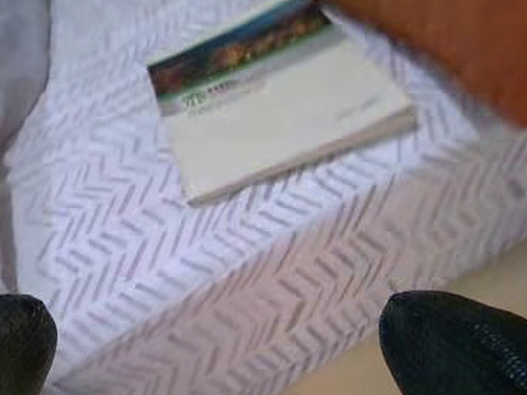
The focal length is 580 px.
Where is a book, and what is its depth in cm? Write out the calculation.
Location: (274, 91)
Edges: (166, 122), (363, 53)
Size in pixels = sqrt((363 - 166)^2 + (122 - 53)^2) = 209 px
Physical size: about 19.5 cm
Depth = focal length * physical size / size in pixels = 580 * 19.5 / 209 = 54.1 cm
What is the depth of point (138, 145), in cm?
57.2
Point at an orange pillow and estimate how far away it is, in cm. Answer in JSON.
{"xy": [511, 10], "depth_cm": 40.0}
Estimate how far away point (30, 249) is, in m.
0.523
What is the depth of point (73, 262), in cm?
49.6
